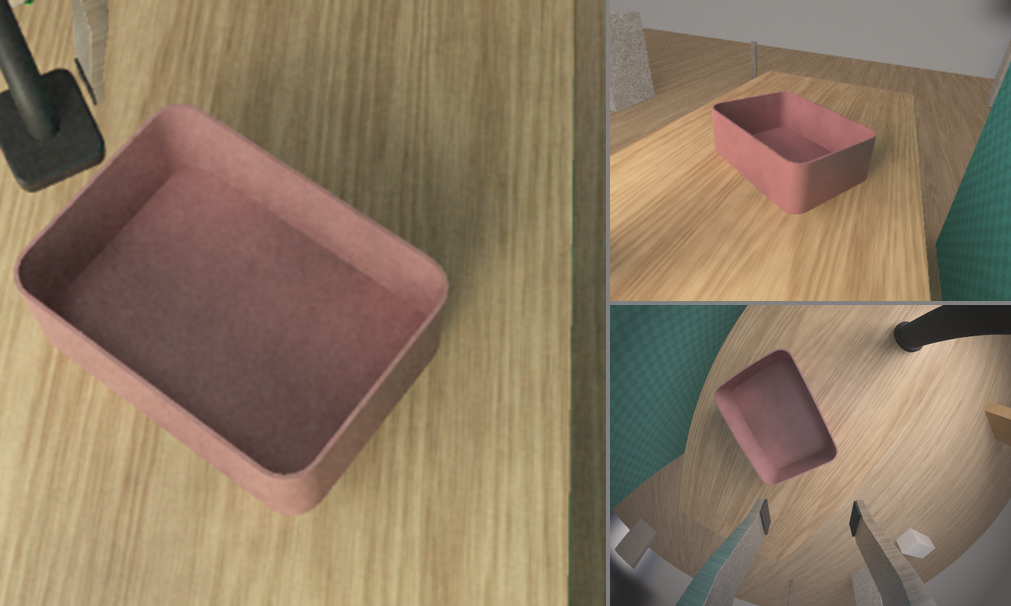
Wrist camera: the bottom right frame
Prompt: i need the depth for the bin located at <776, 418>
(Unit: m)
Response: I'd estimate 0.408 m.

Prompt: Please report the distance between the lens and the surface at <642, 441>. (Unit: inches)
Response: Looks like 16.7 in.

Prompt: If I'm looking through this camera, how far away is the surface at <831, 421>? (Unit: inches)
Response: The surface at <831, 421> sits about 16.3 in away.

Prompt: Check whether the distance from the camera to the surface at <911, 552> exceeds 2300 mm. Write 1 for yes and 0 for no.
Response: 0

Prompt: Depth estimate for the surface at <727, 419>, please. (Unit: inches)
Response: The surface at <727, 419> sits about 12.9 in away.

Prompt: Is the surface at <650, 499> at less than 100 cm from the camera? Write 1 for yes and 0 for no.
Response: 0

